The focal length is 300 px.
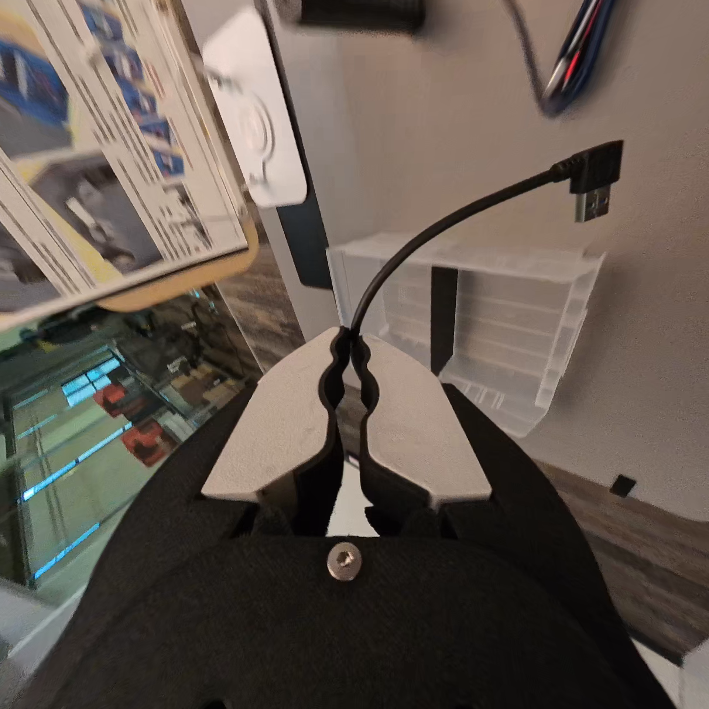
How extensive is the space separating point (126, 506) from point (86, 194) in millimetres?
4364

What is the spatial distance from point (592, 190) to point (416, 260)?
202mm

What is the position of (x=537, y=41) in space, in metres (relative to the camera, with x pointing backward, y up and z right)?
(-0.248, 0.261, 0.153)

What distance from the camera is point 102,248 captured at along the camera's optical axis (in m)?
0.359

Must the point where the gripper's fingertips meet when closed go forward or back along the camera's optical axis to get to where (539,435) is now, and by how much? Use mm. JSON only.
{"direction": "forward", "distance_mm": 338}

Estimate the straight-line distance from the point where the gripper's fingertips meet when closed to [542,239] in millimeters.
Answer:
299

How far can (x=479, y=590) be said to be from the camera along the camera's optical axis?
0.152ft

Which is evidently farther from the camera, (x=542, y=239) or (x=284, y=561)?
(x=542, y=239)

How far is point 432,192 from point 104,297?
436mm

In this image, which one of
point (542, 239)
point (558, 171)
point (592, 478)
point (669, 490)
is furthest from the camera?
point (592, 478)

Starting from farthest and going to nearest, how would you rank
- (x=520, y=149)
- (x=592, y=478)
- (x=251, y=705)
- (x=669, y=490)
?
(x=592, y=478), (x=669, y=490), (x=520, y=149), (x=251, y=705)

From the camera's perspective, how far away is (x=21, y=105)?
0.287 metres

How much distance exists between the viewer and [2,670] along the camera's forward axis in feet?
6.775

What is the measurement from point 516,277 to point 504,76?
7.64 inches

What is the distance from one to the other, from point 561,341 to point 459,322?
0.480 ft

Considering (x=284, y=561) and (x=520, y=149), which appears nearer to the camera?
(x=284, y=561)

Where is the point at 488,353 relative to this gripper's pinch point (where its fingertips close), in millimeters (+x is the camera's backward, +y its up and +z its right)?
(-307, -8, 204)

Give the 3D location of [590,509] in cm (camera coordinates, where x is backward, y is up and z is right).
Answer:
(-146.5, -76.1, 116.3)

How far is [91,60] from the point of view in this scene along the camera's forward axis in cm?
29.6

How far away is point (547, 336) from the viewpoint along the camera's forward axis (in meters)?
0.380

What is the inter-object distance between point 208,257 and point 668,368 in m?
0.575

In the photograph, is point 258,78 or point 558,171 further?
point 258,78

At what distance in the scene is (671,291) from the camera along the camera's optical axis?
283 mm

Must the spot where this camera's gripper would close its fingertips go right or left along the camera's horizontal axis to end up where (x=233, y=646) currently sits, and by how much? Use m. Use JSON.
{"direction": "left", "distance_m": 0.016}

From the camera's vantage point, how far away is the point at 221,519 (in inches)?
2.35

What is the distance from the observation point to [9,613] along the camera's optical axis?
2.119 m

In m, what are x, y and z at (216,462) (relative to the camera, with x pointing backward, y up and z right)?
(-0.071, -0.026, -0.033)
